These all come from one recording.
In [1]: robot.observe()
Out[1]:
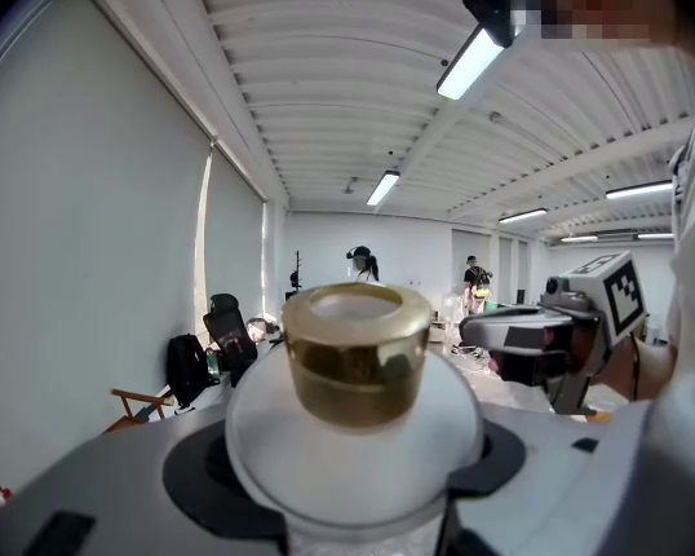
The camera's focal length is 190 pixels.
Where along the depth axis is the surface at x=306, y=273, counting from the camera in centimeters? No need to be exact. Close to 455 cm.
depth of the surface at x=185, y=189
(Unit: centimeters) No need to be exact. 129 cm from the camera.
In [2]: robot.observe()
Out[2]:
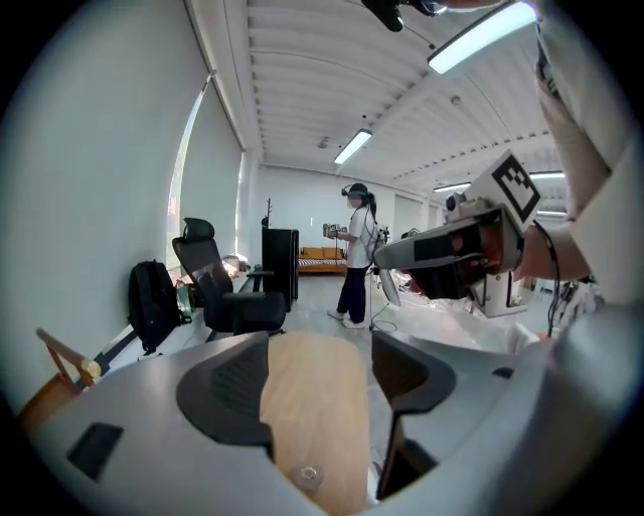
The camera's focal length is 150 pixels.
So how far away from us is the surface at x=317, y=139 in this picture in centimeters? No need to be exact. Close to 271 cm.
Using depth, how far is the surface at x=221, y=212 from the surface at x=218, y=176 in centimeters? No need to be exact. Best guess: 51 cm.
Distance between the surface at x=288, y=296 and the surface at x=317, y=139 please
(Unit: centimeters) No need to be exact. I'd say 312 cm.
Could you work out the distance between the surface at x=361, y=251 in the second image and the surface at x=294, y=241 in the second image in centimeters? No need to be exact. I get 90 cm.
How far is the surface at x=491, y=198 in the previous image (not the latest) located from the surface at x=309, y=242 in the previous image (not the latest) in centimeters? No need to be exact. That's roughly 406 cm.
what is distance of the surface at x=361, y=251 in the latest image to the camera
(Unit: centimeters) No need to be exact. Roughly 154 cm.
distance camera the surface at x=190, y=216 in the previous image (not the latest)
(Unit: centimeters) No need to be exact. Maybe 140 cm.
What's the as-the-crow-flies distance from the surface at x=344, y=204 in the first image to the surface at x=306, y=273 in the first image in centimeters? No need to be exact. My estimate is 184 cm.
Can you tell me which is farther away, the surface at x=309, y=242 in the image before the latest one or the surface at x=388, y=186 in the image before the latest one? The farther one is the surface at x=309, y=242 in the image before the latest one.
